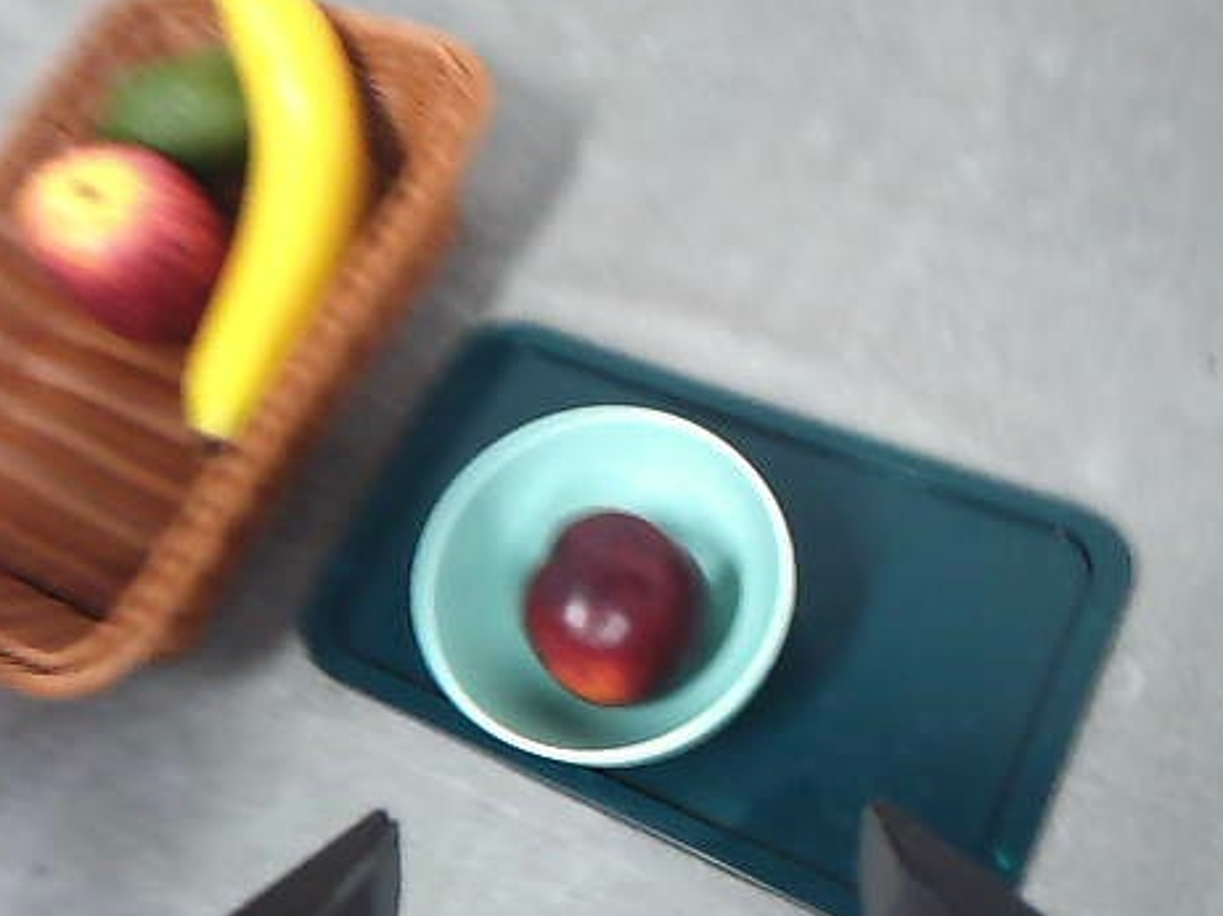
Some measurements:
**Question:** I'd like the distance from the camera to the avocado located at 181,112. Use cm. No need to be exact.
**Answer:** The depth is 49 centimetres.

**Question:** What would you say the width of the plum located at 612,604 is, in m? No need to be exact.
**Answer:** Maybe 0.05 metres.

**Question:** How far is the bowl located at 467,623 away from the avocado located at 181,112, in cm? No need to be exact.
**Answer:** Roughly 26 centimetres.

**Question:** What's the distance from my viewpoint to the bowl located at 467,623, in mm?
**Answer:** I'd estimate 396 millimetres.

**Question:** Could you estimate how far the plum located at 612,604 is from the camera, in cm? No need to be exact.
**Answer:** About 37 centimetres.

